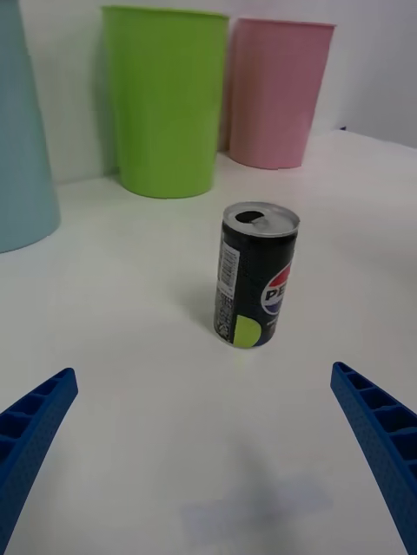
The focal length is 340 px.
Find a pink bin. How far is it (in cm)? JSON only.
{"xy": [276, 94], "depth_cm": 55.9}
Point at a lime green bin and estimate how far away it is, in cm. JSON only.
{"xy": [163, 101], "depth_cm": 42.1}
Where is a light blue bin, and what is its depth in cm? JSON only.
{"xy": [22, 146], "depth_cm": 33.2}
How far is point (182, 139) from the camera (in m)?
0.455
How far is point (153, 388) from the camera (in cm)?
23.5
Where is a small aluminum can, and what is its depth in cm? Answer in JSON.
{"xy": [255, 274], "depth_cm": 22.9}
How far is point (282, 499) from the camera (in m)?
0.179
